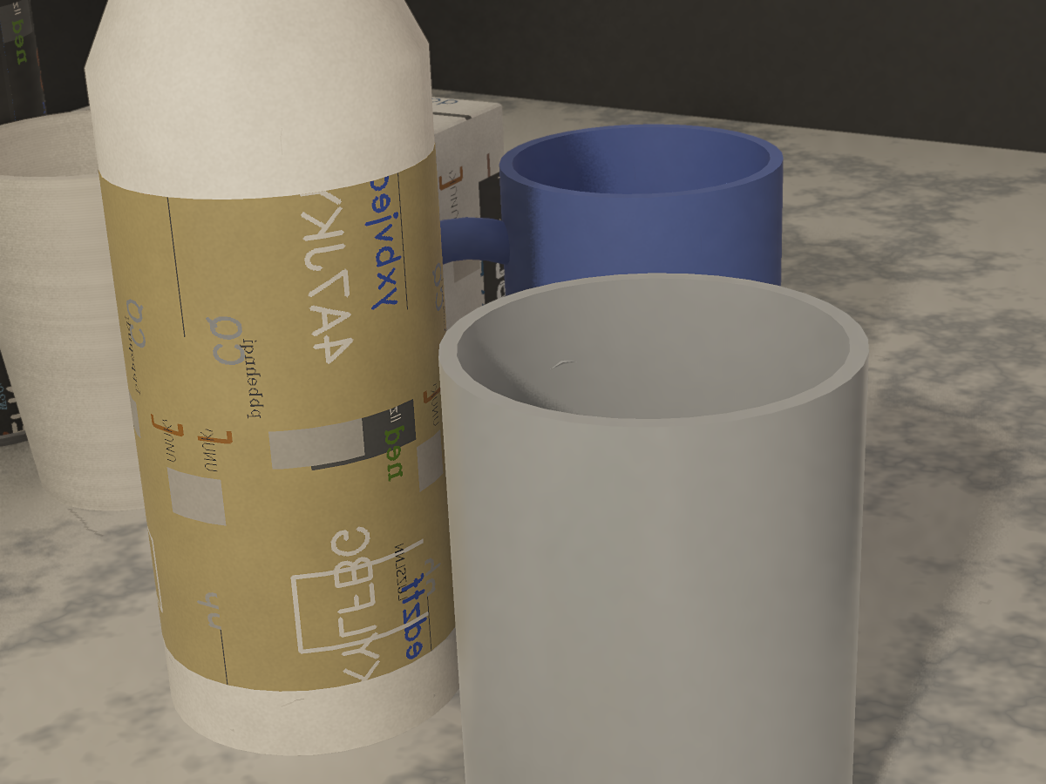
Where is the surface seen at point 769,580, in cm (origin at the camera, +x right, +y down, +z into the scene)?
(3.8, 2.9, 26.7)

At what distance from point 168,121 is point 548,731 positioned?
12.2cm

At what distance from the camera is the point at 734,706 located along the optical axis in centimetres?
27.3

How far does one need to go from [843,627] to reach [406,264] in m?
0.10

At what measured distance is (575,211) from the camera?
38.1 centimetres

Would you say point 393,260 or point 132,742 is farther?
point 132,742

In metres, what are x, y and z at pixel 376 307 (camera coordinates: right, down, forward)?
(-0.027, -0.015, 0.316)

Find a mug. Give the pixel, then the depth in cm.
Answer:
(655, 531), 25.9 cm

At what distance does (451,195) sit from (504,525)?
26.8 cm

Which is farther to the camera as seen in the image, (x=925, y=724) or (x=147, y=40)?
(x=925, y=724)

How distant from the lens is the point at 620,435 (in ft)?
0.83

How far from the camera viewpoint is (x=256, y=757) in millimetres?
345

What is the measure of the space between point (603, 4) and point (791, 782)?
1.972ft

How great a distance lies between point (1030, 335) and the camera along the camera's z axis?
1.775 feet

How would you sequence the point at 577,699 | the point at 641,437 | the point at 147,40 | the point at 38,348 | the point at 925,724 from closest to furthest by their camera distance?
the point at 641,437, the point at 577,699, the point at 147,40, the point at 925,724, the point at 38,348

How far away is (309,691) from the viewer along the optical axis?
13.34 inches

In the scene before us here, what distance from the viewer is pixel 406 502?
0.34 metres

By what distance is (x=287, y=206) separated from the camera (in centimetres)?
30.2
